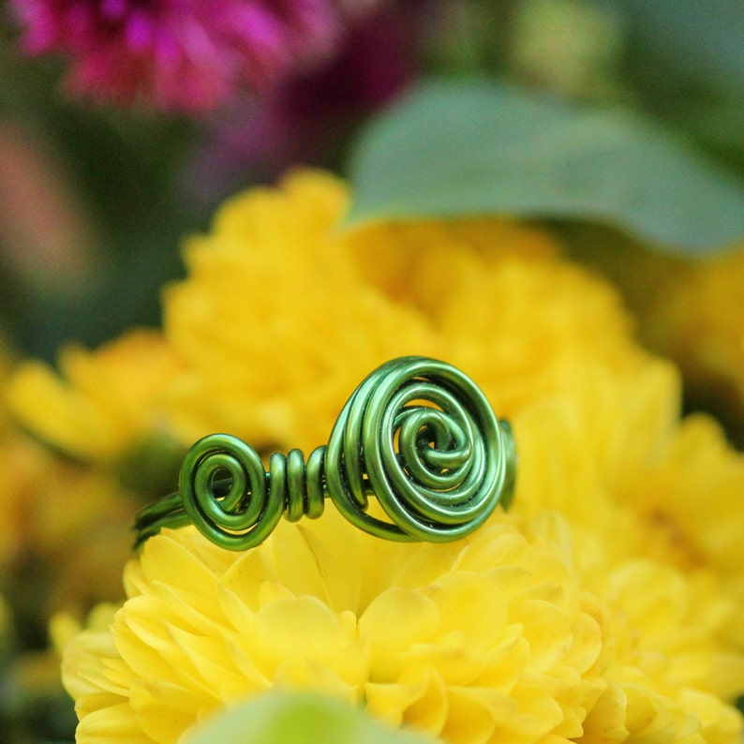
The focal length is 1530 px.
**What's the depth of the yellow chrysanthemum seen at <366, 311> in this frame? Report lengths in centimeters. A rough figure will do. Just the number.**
11

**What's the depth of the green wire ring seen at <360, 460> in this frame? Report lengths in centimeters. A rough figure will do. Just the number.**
8

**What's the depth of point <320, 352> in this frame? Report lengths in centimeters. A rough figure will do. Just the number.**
11

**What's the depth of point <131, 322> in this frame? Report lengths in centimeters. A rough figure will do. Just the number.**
15

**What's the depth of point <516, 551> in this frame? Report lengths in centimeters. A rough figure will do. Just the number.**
8

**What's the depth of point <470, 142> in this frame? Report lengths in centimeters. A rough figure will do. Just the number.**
12

